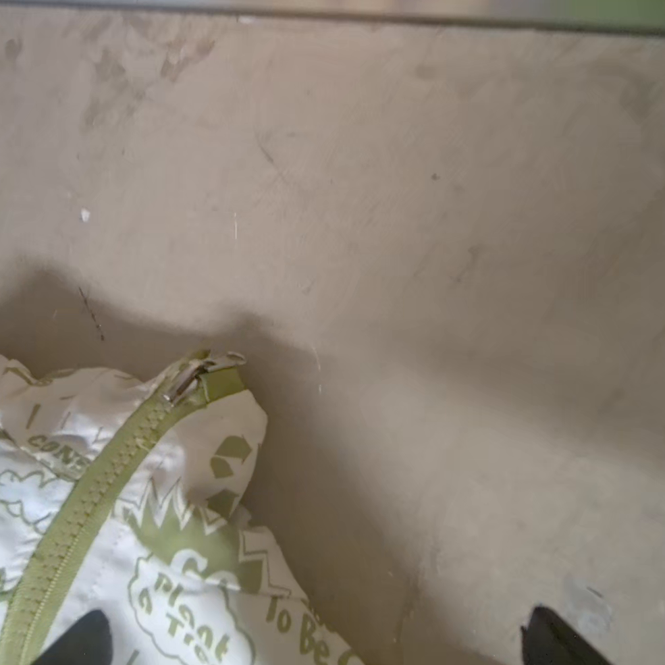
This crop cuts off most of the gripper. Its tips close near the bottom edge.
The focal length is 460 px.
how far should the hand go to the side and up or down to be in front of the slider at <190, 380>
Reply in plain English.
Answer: That's 0.044 m to the left and 0.017 m up.
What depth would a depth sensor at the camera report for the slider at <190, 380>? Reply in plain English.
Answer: The camera is 0.156 m from the slider at <190, 380>.
